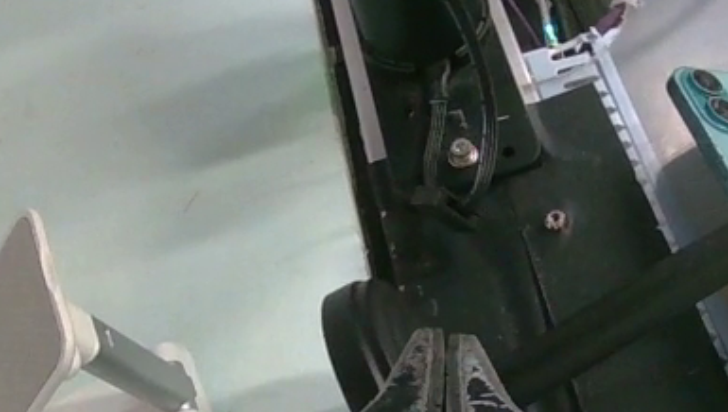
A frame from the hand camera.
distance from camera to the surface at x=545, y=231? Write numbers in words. fourteen inches
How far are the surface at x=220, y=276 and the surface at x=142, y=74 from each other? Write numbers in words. six inches
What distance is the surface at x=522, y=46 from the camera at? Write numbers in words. sixteen inches
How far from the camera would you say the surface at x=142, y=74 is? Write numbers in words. nineteen inches
